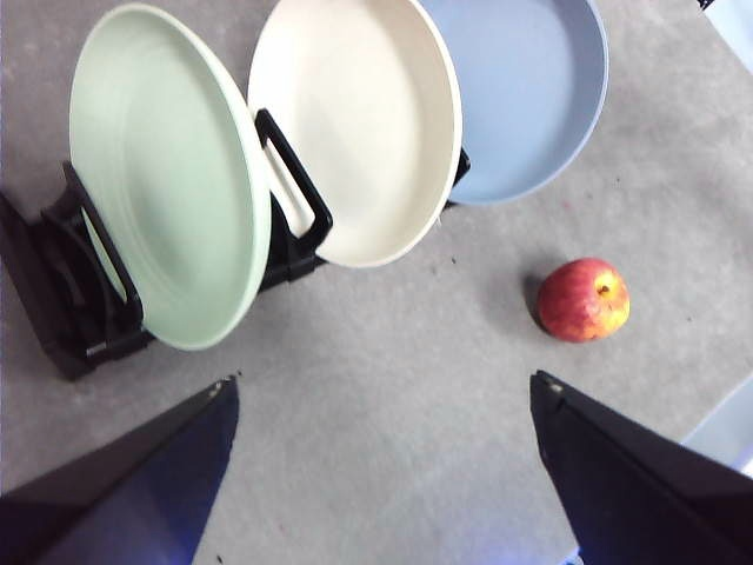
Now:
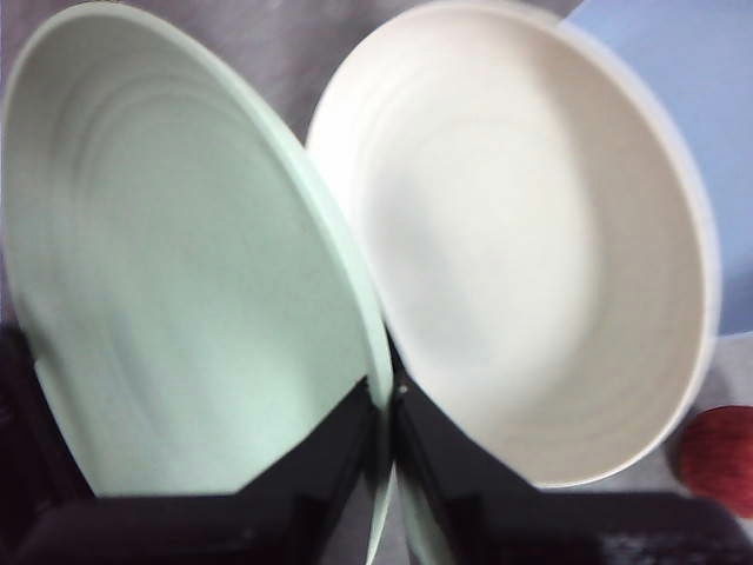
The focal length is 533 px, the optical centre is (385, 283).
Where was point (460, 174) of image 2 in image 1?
[337, 83]
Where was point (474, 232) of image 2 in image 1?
[350, 117]
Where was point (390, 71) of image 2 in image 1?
[287, 25]
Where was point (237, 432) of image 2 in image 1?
[205, 195]
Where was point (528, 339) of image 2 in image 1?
[388, 172]
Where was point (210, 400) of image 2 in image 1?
[188, 184]
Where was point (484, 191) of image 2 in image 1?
[351, 88]
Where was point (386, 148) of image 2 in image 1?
[292, 80]
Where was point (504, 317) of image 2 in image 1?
[374, 165]
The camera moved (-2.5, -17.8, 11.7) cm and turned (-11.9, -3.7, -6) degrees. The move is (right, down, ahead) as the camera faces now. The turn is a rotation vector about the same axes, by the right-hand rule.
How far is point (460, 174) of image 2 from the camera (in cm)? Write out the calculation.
Same point in image 1: (337, 83)
Lens distortion: small
Without the rotation = (337, 83) rotated by (11.9, 3.7, 6) degrees = (398, -58)
Parallax in y = -58 - 174 = -232 px
Pixels from centre = -58 - 283 = -341 px
Depth = (focal length * move down - pixels from centre * move ahead) / parallax = (533 * (-17.8) - (-341) * 11.7) / (-232) = (-9487.4 - (-3989.7)) / (-232) = -5497.7 / (-232) = 23.7 cm
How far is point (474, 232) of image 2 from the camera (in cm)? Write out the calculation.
Same point in image 1: (350, 117)
Lens distortion: small
Without the rotation = (350, 117) rotated by (11.9, 3.7, 6) degrees = (408, -16)
Parallax in y = -16 - 232 = -248 px
Pixels from centre = -16 - 283 = -299 px
Depth = (focal length * move down - pixels from centre * move ahead) / parallax = (533 * (-17.8) - (-299) * 11.7) / (-248) = (-9487.4 - (-3498.3)) / (-248) = -5989.1 / (-248) = 24.1 cm
